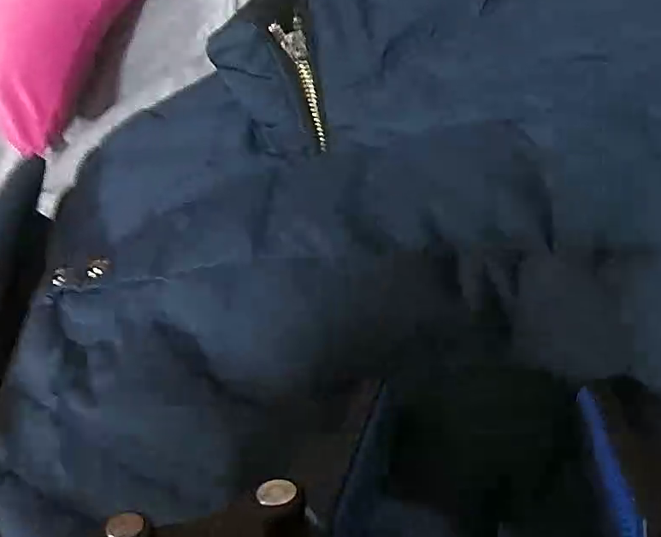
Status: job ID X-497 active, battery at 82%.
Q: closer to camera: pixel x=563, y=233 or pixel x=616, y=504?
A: pixel x=616, y=504
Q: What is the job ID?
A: X-497
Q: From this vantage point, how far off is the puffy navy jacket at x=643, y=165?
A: 12.4 cm
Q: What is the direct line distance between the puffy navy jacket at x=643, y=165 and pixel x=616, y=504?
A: 9.7 cm
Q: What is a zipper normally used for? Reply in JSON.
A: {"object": "zipper", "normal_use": "fastening and unfastening two edges of fabric"}
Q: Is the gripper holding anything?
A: Nothing is clearly held; the gripper's dark jaws are at the bottom edge, over or against the dark blue padded fabric.
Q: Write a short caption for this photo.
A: A dark blue padded garment with a gold-toned zipper lies near something bright pink on a pale surface.
